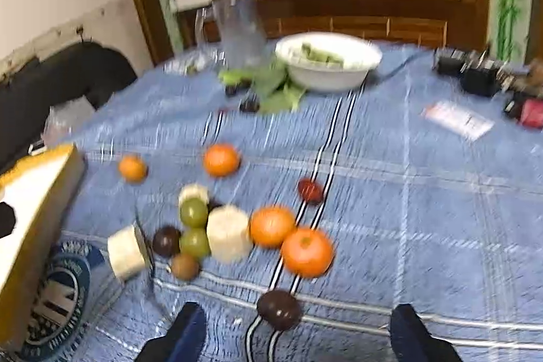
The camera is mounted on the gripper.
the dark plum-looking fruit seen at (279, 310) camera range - 197 millimetres
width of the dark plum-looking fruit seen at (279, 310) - 29 millimetres
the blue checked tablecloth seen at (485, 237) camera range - 230 millimetres
